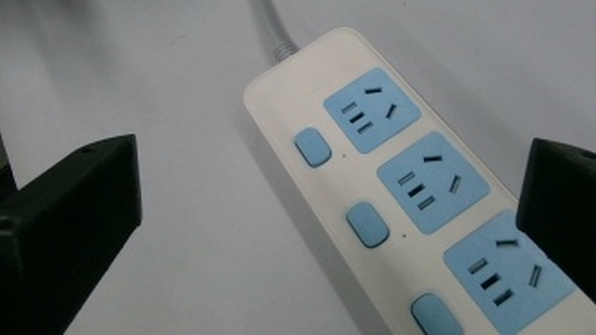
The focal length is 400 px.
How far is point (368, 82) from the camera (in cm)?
19.1
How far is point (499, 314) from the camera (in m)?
0.140
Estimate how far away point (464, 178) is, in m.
0.162
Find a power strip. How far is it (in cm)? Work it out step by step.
Position in the image: (412, 205)
Opposite edges: (349, 267), (483, 164)
Span in the image = √((483 - 349)² + (267 - 164)²) = 169 px
Real span ≈ 7.0 cm
Distance from the camera = focal length · real span / span in the image = 400 · 7.0 / 169 = 16.6 cm
